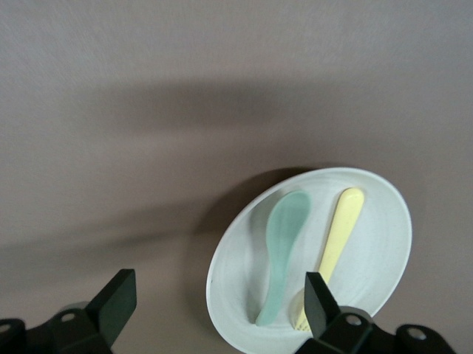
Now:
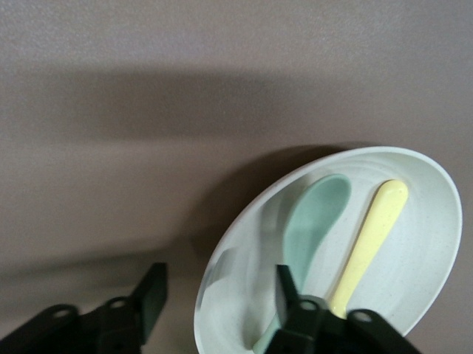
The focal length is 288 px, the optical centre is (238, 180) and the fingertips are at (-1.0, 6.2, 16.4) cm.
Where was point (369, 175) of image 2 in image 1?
[331, 186]
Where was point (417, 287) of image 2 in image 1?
[387, 270]
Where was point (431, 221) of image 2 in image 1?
[389, 217]
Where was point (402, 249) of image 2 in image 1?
[370, 240]
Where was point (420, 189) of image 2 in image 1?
[375, 193]
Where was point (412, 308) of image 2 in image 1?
[384, 287]
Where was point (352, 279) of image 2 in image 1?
[328, 265]
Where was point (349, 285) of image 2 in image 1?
[326, 271]
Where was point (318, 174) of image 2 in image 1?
[289, 188]
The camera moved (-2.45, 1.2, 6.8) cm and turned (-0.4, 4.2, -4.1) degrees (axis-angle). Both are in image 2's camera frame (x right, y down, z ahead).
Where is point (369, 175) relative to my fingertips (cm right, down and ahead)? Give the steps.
In image 1: (331, 186)
Lens distortion: small
Corrected for the turn = (331, 186) rotated by (0.4, -4.2, 4.1) degrees = (308, 190)
Shift in x = 308 - 369 = -61 px
Pixels from centre = 308 - 238 = 70 px
Depth = (focal length * move right - pixels from centre * move ahead) / shift = (288 * (-2.45) - 70 * 6.8) / (-61) = (-705.6 - 476) / (-61) = -1181.6 / (-61) = 19.4 cm
Right of the camera = (x - centre x) * depth / focal length = (369 - 238) * 19.4 / 288 = 8.8 cm
Down from the camera = (y - centre y) * depth / focal length = (175 - 180) * 19.4 / 288 = -0.3 cm
From the fingertips = (right, down, depth) - fingertips = (8.8, -0.3, 19.4) - (-1.0, 6.2, 16.4) = (9.8, -6.5, 3.0) cm
Would closing now pinch that exact spot? no
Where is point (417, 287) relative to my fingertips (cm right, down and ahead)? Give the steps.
In image 1: (387, 270)
Lens distortion: small
Corrected for the turn = (387, 270) rotated by (0.4, -4.2, 4.1) degrees = (354, 274)
Shift in x = 354 - 417 = -63 px
Pixels from centre = 354 - 238 = 116 px
Depth = (focal length * move right - pixels from centre * move ahead) / shift = (288 * (-2.45) - 116 * 6.8) / (-63) = (-705.6 - 788.8) / (-63) = -1494.4 / (-63) = 23.7 cm
Right of the camera ≈ 14.9 cm
Down from the camera ≈ 9.1 cm
From the fingertips = (right, down, depth) - fingertips = (14.9, 9.1, 23.7) - (-1.0, 6.2, 16.4) = (15.9, 2.9, 7.3) cm
Would closing now pinch that exact spot? no
